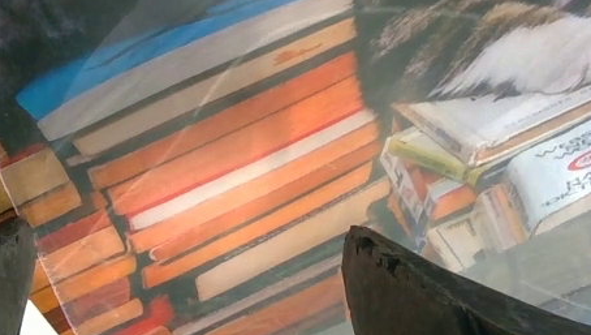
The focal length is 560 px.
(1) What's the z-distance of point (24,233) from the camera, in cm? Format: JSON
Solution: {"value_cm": 13.3}
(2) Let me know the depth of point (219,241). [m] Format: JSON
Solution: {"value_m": 0.187}
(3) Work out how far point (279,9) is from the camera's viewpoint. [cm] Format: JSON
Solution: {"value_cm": 13.6}
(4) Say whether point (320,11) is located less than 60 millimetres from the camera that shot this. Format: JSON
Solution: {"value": false}
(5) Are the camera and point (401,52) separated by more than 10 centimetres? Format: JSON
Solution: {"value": true}
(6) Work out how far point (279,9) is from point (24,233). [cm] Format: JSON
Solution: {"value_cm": 8.4}
